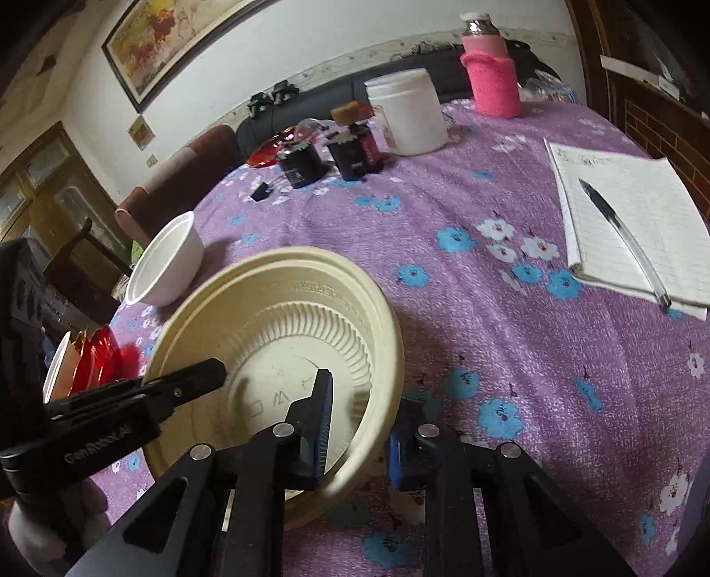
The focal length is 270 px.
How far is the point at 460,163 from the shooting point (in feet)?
0.818

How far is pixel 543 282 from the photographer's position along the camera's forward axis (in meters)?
0.136

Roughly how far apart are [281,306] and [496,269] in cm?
13.8

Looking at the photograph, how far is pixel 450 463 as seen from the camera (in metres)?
0.061

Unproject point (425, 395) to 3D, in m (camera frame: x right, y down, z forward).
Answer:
(0.038, 0.045, 0.130)

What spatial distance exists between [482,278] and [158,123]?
8.615ft

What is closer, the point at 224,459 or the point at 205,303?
the point at 224,459

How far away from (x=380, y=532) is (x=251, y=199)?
46.4 cm

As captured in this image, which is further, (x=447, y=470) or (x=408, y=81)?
(x=408, y=81)

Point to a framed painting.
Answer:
(160, 40)

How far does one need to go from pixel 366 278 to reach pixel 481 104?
40.8 centimetres

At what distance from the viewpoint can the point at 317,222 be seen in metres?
0.264

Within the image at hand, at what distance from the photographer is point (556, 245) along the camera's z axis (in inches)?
5.78

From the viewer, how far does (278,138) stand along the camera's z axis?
0.569 meters

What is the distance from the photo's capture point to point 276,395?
0.150 metres

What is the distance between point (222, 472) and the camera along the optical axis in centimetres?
6.2

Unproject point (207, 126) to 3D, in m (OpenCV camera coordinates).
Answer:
(-1.076, -1.351, 1.506)

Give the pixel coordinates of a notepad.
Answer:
(629, 221)

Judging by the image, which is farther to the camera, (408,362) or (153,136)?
(153,136)
